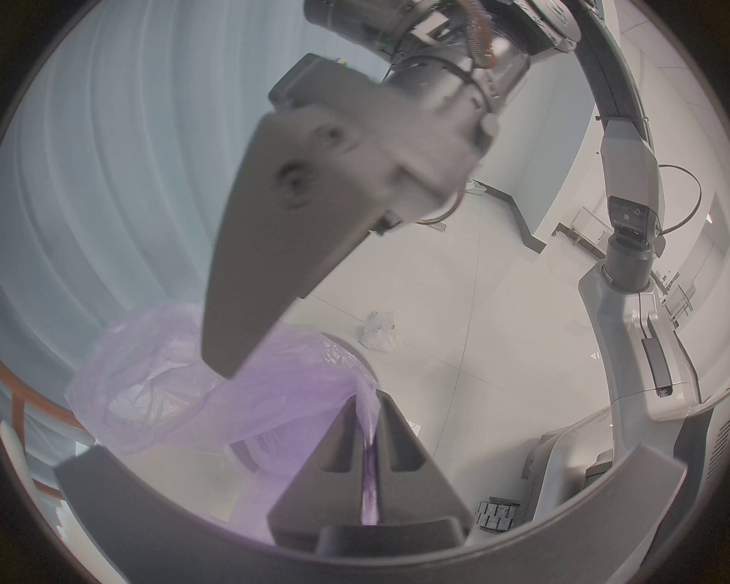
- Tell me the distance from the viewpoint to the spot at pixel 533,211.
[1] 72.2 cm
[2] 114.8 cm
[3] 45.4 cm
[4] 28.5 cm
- 2
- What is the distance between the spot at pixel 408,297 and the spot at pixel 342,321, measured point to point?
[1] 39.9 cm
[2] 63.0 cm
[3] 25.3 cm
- 3
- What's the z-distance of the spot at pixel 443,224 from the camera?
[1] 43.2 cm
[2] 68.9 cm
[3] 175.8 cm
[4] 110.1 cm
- 4
